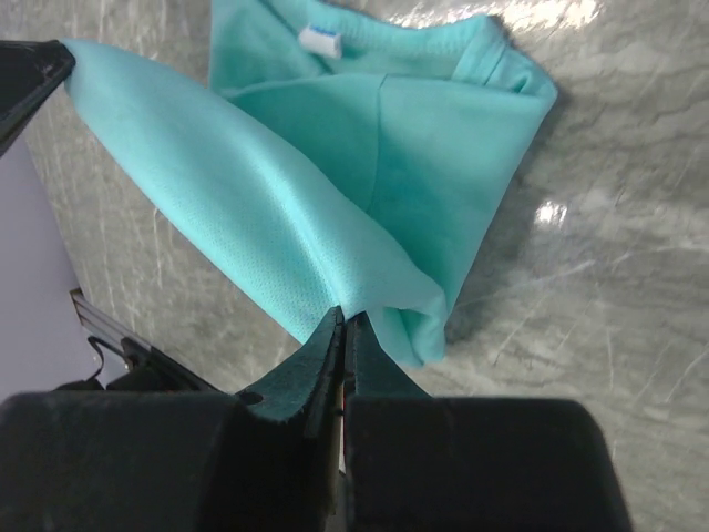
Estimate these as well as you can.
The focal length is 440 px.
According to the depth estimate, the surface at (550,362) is 232 millimetres from the camera.
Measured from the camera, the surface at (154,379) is 592 millimetres away.
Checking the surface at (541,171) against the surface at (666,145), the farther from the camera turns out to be the surface at (541,171).
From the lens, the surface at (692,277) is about 177 millimetres away.
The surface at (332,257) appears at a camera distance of 154 millimetres.
